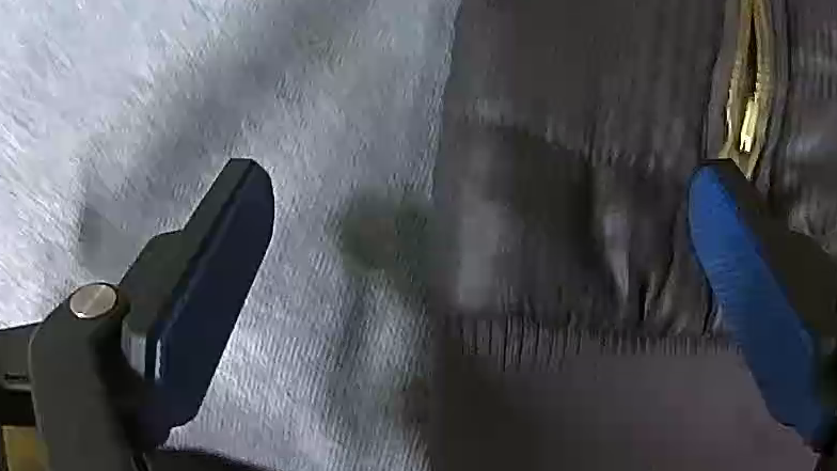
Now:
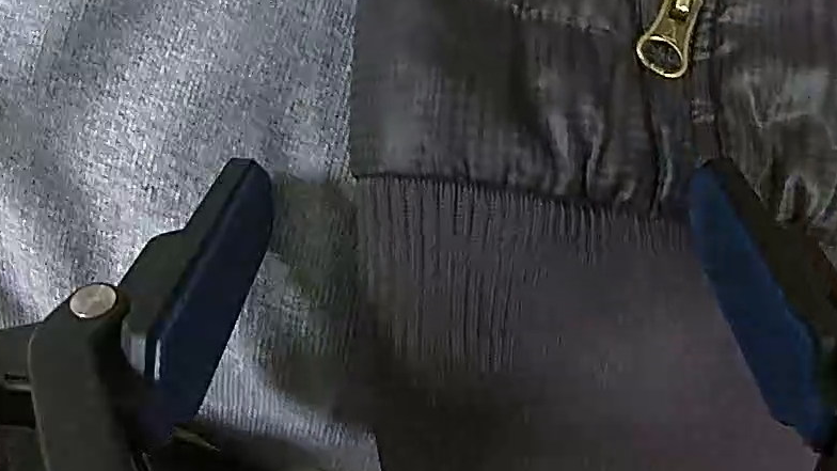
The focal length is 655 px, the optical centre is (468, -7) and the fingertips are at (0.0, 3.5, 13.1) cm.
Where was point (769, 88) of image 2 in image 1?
[823, 220]
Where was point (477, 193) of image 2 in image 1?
[541, 330]
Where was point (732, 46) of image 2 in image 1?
[792, 181]
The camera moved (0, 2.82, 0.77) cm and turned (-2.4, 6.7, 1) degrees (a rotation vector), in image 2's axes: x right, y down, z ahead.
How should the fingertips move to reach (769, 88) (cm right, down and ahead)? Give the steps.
Same point in image 1: (823, 220)
Lens distortion: too large to triangulate
Depth ~ 15.0 cm
Right of the camera ~ 7.5 cm
Down from the camera ~ 2.4 cm
Offset = (right, down, depth) - fingertips = (7.5, 2.4, 15.0) - (0.0, 3.5, 13.1) = (7.5, -1.1, 1.9) cm
Would closing now pinch that exact spot? no
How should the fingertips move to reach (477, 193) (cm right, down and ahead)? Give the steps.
Same point in image 1: (541, 330)
Lens distortion: too large to triangulate
Depth ~ 12.7 cm
Right of the camera = (x - centre x) * depth / focal length = (477 - 468) * 12.7 / 655 = 0.2 cm
Down from the camera = (y - centre y) * depth / focal length = (193 - (-7)) * 12.7 / 655 = 3.9 cm
Offset = (right, down, depth) - fingertips = (0.2, 3.9, 12.7) - (0.0, 3.5, 13.1) = (0.2, 0.4, -0.4) cm
Would closing now pinch that exact spot? yes
